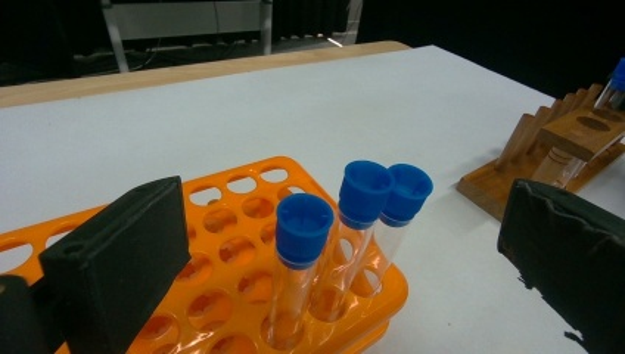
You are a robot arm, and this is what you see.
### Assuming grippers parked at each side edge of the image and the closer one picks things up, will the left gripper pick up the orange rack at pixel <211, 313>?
yes

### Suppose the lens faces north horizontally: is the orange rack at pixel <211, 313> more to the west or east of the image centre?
west

